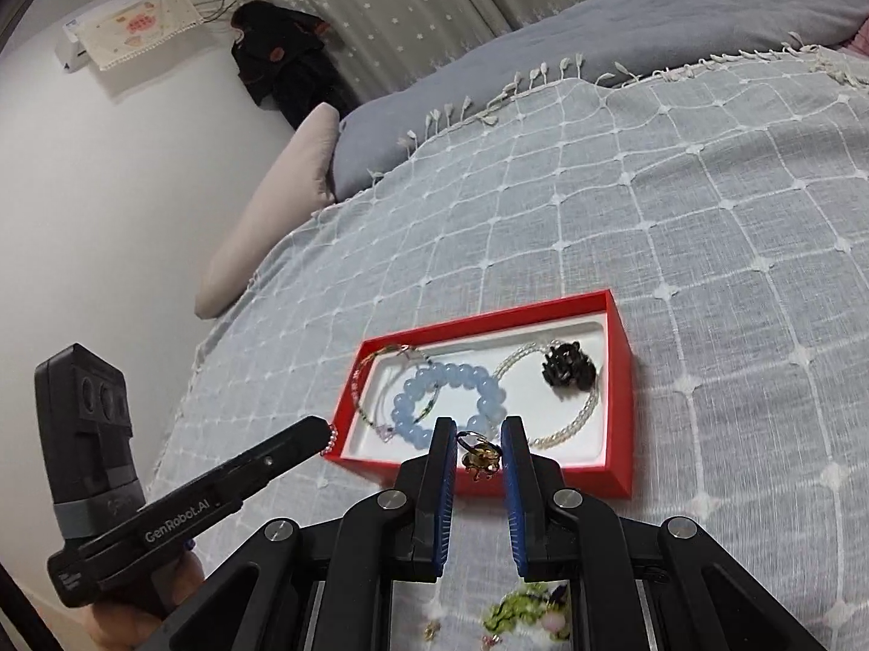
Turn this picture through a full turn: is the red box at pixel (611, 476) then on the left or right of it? right
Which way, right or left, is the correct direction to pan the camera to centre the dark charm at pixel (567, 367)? right
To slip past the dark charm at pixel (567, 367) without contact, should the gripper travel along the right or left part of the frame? left
